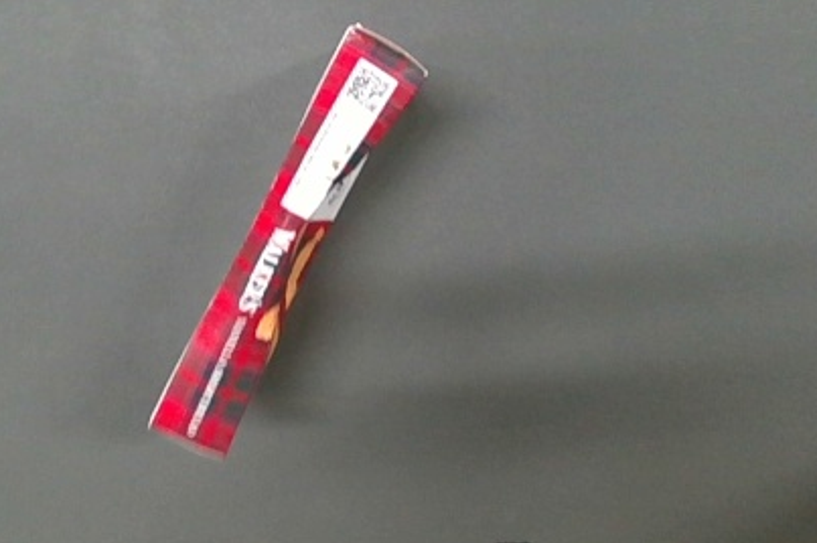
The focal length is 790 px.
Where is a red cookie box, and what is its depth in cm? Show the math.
Position in the image: (290, 242)
Endpoints: (180, 441), (392, 42)
Apparent size = sqrt((392 - 180)**2 + (441 - 42)**2) = 452 px
True size ~ 21.1 cm
Distance from the camera = focal length * true size / apparent size = 790 * 21.1 / 452 = 36.9 cm
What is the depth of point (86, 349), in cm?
47.5
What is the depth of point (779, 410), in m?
0.473
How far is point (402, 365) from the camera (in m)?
0.472
